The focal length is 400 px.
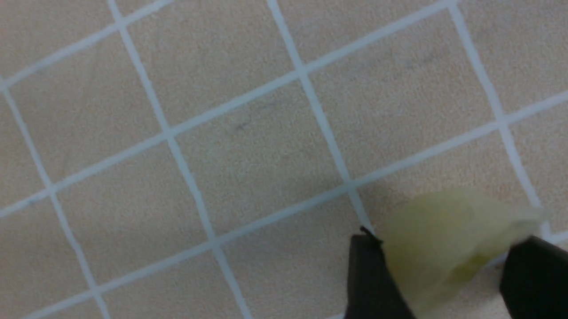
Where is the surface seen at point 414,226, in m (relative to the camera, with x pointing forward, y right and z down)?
(0.122, 0.039, 0.019)

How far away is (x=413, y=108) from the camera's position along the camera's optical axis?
0.407ft

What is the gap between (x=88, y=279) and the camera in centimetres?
14.5

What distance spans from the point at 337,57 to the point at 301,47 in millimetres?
12

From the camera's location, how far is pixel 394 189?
0.13 metres

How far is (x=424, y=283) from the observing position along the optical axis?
4.59 inches

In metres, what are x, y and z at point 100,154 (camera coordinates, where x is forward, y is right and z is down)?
(0.141, -0.065, -0.003)

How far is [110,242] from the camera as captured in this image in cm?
14.3

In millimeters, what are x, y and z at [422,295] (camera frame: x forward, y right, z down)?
(117, 39, 38)

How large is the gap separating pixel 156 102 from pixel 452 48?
9.6 cm

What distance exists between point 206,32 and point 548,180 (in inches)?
4.54

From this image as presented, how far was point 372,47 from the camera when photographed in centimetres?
12.4

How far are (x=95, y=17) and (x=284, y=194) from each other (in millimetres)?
88

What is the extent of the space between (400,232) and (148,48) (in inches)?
4.00

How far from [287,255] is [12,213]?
0.10m

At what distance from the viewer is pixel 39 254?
0.483 ft

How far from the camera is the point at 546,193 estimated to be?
0.396ft

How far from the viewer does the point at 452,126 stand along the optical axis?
12.3cm
